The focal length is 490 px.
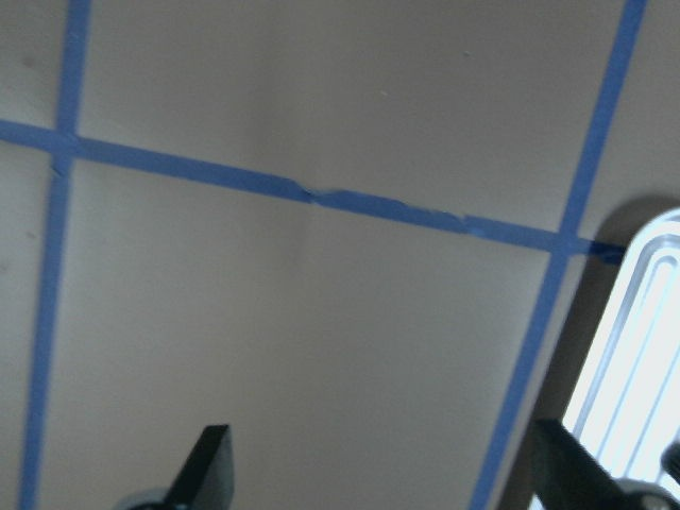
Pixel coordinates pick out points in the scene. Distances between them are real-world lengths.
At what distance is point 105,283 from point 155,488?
117 mm

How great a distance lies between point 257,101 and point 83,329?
0.465 feet

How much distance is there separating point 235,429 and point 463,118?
0.638 feet

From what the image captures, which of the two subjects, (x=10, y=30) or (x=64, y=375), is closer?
(x=10, y=30)

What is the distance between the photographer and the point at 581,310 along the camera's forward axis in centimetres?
25.1

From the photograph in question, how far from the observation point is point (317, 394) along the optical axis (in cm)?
25.7

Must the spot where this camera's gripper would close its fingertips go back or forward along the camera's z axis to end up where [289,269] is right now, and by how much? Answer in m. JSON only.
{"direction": "forward", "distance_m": 0.082}

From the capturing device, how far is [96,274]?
239mm

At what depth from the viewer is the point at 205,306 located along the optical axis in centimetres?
24.5

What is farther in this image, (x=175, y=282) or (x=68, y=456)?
(x=68, y=456)

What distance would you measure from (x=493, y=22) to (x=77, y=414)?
0.917ft

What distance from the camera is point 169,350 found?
0.249 m

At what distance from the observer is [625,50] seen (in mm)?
224

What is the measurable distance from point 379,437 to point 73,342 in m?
0.164

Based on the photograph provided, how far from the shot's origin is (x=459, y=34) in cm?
22.0

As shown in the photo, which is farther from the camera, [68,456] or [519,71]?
[68,456]

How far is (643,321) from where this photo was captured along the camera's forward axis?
25.2 centimetres

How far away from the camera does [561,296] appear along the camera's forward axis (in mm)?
249

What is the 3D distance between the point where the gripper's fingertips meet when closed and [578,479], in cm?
6.3

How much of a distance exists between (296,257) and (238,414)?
0.090 meters

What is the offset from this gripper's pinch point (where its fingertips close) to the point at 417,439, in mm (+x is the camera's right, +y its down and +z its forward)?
(28, 41, 105)

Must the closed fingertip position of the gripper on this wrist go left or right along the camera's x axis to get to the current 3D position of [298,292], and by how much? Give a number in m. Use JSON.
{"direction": "left", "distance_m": 0.034}

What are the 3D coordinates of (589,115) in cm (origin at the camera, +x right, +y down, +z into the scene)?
(11.5, -6.5, 23.0)

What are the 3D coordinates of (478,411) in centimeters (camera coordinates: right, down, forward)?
(7.2, 8.3, 26.2)

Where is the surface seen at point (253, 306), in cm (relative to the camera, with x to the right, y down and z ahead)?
(-4.4, 2.6, 24.5)
